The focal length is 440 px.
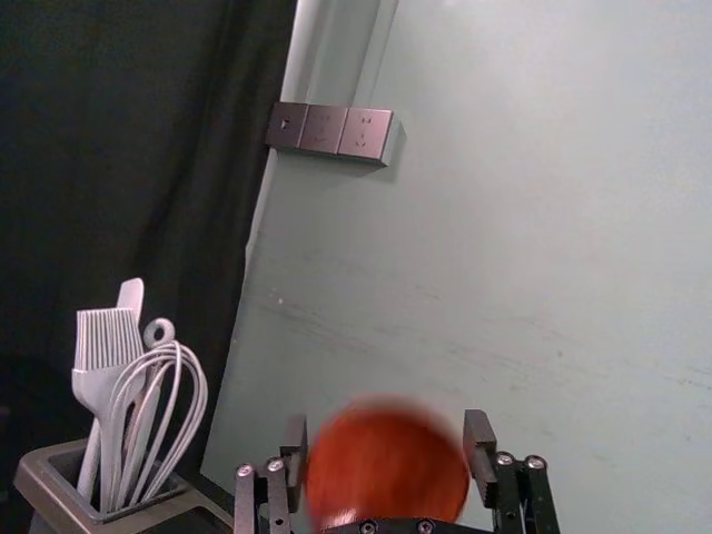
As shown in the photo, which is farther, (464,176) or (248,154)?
(248,154)

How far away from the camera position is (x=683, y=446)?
552 mm

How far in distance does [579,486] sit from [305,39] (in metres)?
0.896

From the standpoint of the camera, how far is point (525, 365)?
0.645m

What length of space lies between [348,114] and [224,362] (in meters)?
0.535

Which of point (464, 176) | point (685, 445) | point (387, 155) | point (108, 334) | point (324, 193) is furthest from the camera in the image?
point (324, 193)

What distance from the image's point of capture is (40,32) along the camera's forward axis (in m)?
0.626

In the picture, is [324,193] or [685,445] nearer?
[685,445]

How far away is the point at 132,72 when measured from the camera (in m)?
0.708

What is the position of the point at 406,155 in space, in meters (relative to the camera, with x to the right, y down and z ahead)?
(0.089, -0.196, 0.760)

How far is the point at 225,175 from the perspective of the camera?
0.840 m

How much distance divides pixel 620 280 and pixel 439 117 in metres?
0.377

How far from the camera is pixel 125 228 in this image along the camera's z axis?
76.0cm

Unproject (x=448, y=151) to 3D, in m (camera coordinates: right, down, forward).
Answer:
(0.155, -0.192, 0.726)

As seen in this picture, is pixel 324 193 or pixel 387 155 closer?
pixel 387 155

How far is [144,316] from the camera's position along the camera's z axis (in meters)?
0.815

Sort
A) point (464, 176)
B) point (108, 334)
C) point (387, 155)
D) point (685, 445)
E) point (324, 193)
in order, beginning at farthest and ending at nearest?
point (324, 193) > point (387, 155) > point (464, 176) > point (685, 445) > point (108, 334)

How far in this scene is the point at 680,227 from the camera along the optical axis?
57.1cm

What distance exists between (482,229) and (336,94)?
0.386 metres

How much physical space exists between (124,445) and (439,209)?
1.934 ft

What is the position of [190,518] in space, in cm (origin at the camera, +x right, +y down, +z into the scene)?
(-8.4, 12.8, 22.2)

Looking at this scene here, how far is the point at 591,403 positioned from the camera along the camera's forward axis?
60.2 cm

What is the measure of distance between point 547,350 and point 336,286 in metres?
0.367
